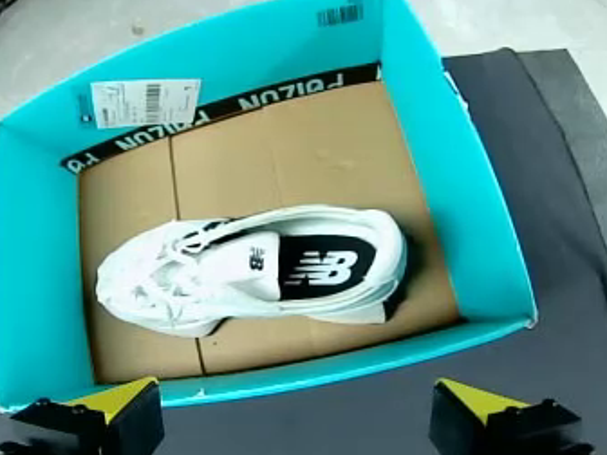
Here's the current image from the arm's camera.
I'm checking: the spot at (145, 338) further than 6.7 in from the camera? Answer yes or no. Yes.
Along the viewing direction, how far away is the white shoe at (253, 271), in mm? Approximately 274 mm.
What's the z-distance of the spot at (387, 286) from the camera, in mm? 256 mm.
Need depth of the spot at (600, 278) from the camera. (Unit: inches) That's 12.4 in.
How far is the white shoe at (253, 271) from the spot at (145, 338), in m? Approximately 0.177 m.
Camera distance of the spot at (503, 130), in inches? I'd estimate 14.8 in.
